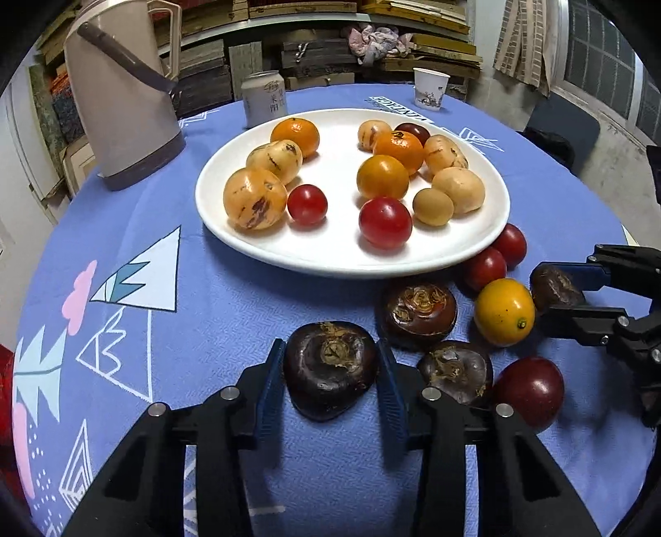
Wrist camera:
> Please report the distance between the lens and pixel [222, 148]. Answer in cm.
20.4 cm, roughly.
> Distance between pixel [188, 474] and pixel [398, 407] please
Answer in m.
It comes to 0.110 m.
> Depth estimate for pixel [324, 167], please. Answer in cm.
Around 22.3 cm.
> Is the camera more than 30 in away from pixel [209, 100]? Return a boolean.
True
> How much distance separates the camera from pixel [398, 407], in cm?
Estimated at 7.6 cm.
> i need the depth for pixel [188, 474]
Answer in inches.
About 3.4 in from the camera.
